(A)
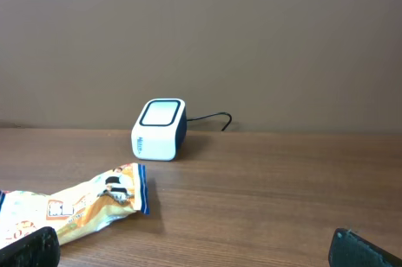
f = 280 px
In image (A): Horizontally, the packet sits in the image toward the left.
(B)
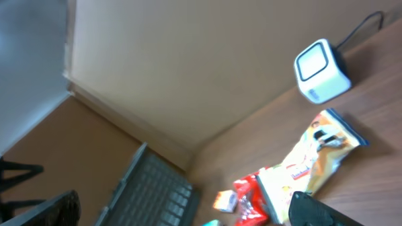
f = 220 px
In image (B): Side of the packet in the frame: right.
